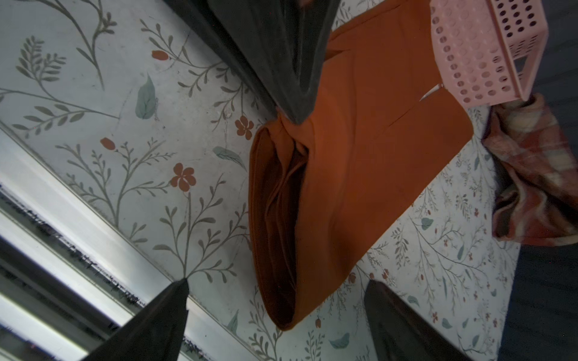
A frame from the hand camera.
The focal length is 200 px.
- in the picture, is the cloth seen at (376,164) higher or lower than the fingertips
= higher
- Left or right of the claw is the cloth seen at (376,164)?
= right
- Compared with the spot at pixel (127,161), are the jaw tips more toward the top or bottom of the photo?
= bottom
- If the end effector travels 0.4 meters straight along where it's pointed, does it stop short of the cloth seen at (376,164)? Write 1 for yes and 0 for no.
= 0
